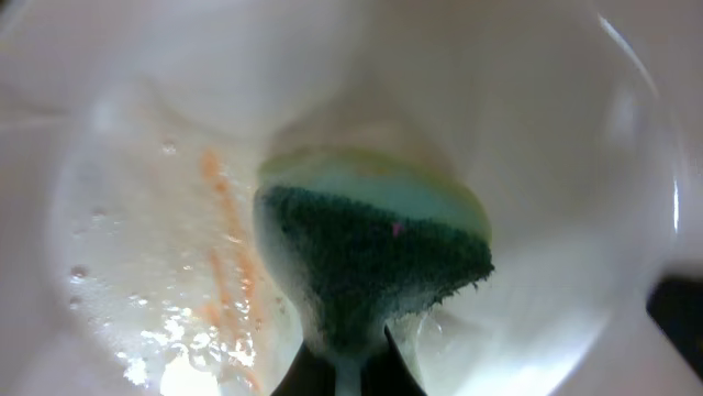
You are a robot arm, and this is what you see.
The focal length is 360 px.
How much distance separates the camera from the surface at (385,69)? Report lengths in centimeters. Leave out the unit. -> 8.3
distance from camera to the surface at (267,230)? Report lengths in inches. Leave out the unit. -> 3.4
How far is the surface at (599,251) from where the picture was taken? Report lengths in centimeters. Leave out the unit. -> 10.4
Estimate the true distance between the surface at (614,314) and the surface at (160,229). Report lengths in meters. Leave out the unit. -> 0.135
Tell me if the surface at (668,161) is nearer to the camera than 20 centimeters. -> yes
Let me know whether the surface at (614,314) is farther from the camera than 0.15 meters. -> no
